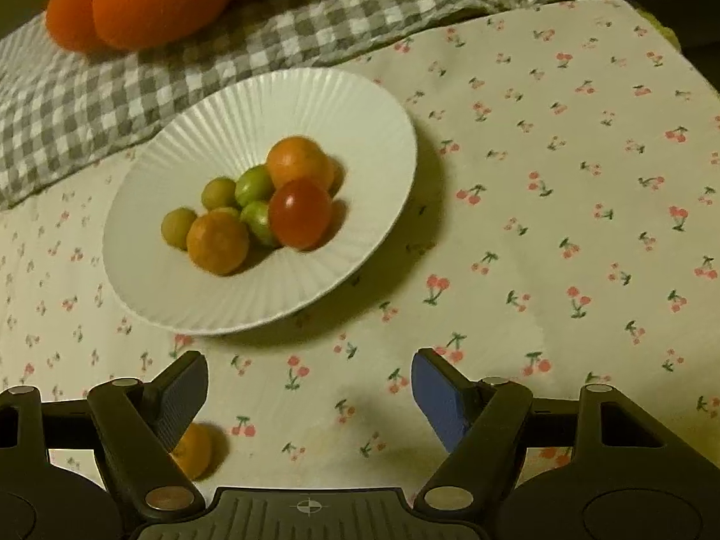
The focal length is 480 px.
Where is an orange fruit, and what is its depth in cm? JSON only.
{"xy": [297, 156], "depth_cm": 28.3}
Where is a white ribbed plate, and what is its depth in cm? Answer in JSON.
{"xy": [347, 113], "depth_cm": 31.7}
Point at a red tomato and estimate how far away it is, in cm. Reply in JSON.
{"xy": [297, 208], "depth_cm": 25.9}
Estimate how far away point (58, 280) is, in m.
0.366
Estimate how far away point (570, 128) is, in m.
0.282
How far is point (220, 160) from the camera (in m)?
0.351
